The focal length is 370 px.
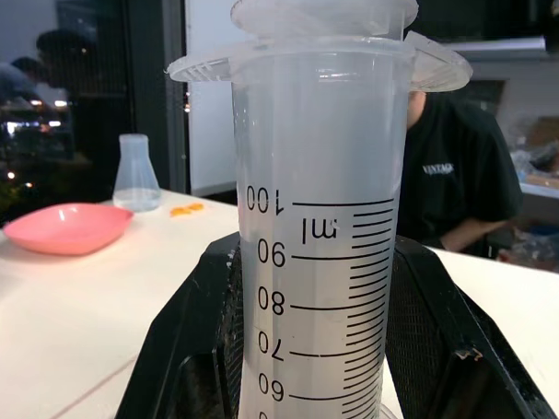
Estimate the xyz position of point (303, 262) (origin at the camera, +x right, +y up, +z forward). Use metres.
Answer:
(0.005, -0.010, 0.072)

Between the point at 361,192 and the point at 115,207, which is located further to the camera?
the point at 115,207

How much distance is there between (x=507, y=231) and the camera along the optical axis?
0.91m

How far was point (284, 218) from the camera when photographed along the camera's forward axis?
71 mm

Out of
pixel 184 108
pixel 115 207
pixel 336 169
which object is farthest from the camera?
pixel 184 108

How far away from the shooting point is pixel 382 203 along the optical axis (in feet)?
0.24

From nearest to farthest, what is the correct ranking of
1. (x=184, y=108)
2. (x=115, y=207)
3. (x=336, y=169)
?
(x=336, y=169), (x=115, y=207), (x=184, y=108)

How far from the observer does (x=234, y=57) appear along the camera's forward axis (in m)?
0.07

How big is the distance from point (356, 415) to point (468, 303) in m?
0.04

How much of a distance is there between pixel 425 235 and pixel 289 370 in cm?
88.9

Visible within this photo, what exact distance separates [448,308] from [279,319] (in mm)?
33

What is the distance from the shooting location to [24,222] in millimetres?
555

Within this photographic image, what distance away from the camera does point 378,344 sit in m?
0.08

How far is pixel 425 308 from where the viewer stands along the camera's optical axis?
6.7 centimetres

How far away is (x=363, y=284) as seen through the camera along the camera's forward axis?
0.07 m

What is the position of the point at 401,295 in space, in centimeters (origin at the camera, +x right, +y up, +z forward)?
(2.6, -1.9, 7.9)

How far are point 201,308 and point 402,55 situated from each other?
61 millimetres

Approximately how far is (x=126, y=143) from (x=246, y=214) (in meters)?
0.69

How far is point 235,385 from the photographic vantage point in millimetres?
72

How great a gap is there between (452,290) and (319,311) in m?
0.03

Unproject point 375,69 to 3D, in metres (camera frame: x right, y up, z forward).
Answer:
(0.018, 0.026, 0.068)

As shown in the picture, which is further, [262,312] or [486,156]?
[486,156]

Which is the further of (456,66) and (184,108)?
(184,108)
